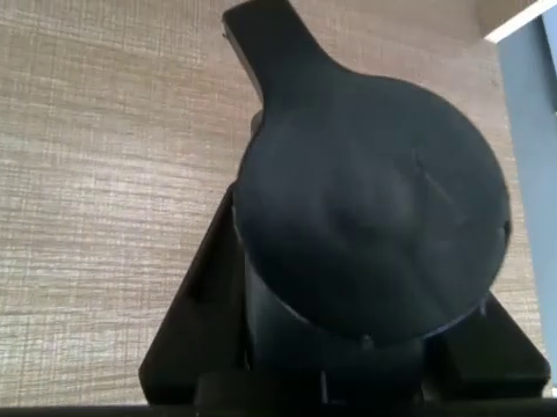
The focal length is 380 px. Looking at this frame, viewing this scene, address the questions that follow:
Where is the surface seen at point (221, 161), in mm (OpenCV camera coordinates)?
(-27, -22, 180)

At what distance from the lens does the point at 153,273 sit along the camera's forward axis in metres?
0.16

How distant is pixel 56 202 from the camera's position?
14.8 cm

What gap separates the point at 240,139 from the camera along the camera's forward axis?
0.19 m

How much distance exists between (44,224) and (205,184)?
0.07 m

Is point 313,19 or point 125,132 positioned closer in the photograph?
point 125,132

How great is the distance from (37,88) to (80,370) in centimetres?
11.3

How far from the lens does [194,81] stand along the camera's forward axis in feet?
0.60

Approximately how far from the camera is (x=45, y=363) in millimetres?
135

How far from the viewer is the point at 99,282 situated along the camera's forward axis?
5.82 inches

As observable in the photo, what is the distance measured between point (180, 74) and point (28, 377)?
14.0 cm

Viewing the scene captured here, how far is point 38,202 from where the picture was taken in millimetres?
146

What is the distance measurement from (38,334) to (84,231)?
1.58 inches

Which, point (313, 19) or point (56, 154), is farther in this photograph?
point (313, 19)

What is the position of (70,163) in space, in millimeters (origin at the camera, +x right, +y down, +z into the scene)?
(-85, -18, 153)

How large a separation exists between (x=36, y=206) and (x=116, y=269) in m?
0.04

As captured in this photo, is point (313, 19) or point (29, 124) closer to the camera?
point (29, 124)

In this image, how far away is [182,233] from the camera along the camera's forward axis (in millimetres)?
165

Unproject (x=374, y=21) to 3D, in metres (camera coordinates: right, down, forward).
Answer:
(0.062, -0.123, 0.246)

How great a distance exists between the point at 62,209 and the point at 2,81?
0.187 ft

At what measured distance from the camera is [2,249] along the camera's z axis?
0.14m
